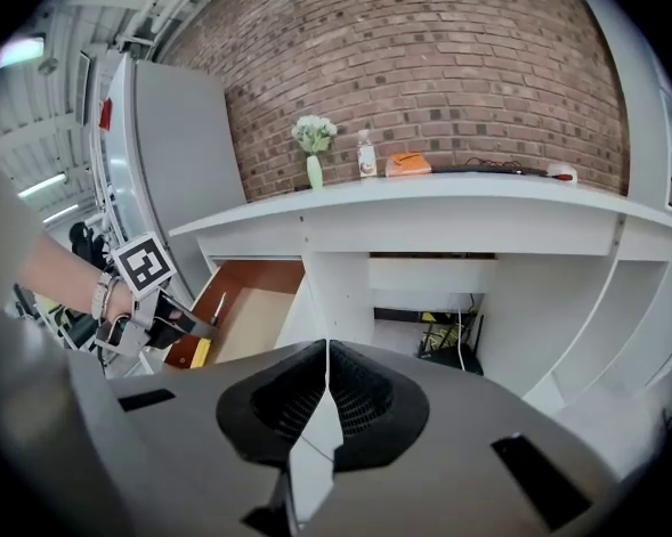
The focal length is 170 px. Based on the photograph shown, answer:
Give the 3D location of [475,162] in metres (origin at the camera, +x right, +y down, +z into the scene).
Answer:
(0.538, -0.398, 0.491)

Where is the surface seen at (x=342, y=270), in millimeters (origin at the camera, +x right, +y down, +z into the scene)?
(17, 6, 415)

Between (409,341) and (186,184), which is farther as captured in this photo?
(409,341)

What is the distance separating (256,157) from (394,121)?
0.71 metres

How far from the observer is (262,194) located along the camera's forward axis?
876 mm

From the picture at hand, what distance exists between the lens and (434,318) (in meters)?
0.82

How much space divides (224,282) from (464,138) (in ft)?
3.10

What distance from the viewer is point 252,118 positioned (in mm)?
660

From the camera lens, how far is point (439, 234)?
186 millimetres

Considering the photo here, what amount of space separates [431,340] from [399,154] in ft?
2.67

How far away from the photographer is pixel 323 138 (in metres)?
0.56

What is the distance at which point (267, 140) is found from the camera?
708 millimetres

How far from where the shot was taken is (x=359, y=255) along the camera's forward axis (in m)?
0.57

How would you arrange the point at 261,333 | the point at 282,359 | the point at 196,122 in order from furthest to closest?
1. the point at 196,122
2. the point at 261,333
3. the point at 282,359

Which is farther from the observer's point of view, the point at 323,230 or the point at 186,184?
the point at 186,184

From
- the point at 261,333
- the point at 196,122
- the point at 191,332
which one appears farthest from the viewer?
the point at 196,122

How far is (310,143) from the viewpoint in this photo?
570 mm

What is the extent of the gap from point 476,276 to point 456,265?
9.6cm

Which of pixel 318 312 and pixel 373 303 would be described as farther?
pixel 373 303

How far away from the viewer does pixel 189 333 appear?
0.643 ft

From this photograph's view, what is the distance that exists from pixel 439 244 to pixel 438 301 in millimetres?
707

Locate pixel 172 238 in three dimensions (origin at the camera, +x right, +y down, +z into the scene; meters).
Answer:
(-0.618, -0.106, 0.497)

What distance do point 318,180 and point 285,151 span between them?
0.926 feet
